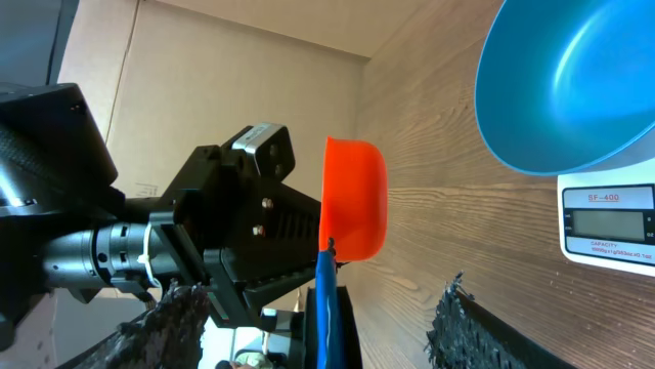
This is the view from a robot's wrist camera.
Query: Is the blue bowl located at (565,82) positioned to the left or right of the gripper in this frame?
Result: Confirmed: right.
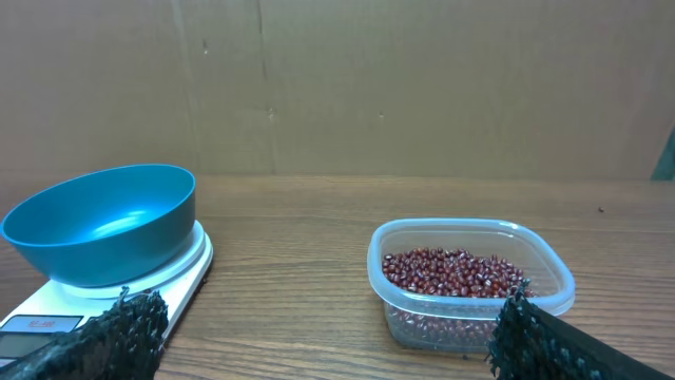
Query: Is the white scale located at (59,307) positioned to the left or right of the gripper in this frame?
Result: Confirmed: left.
